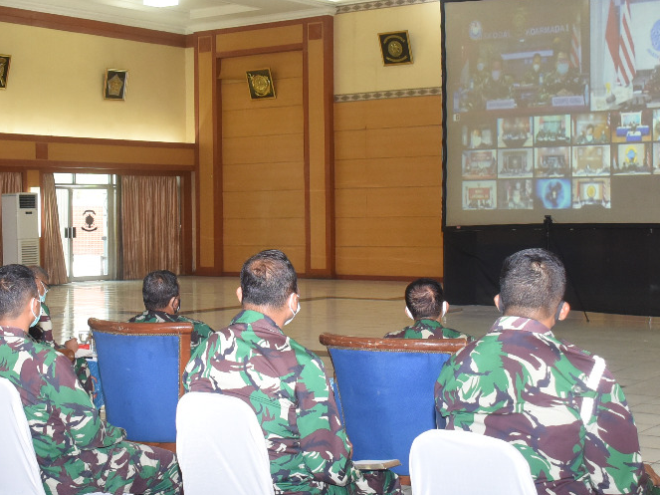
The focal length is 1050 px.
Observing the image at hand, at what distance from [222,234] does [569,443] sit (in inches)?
645

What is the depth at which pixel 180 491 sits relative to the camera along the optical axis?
12.5 ft

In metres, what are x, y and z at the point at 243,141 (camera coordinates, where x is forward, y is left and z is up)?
(18.49, 1.53, 1.86)

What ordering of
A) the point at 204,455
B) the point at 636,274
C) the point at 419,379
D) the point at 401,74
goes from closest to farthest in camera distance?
the point at 204,455 < the point at 419,379 < the point at 636,274 < the point at 401,74

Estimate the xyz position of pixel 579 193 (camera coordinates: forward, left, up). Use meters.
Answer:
(12.21, -2.80, 0.61)

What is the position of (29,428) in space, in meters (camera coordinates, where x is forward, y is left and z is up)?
(3.17, 0.92, -0.56)

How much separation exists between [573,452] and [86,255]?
52.0ft

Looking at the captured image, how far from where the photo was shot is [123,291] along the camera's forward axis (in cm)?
1604

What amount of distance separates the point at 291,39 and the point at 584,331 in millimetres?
8523

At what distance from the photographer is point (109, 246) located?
17991mm

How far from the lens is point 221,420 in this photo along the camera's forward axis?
280cm

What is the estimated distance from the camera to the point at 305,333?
10.8 meters

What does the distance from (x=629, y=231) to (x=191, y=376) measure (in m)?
9.63

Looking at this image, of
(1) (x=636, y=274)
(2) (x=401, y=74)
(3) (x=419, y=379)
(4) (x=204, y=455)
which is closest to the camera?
(4) (x=204, y=455)

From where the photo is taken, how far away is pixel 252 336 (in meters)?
2.91

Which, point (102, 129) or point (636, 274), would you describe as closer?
point (636, 274)

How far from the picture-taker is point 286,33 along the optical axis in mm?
17850

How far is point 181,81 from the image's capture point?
748 inches

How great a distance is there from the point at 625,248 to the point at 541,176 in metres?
1.27

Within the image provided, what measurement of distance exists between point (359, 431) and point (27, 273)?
1.43 m

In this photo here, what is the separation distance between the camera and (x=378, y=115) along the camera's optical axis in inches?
677

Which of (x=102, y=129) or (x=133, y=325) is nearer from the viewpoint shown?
(x=133, y=325)

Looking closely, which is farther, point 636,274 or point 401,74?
point 401,74
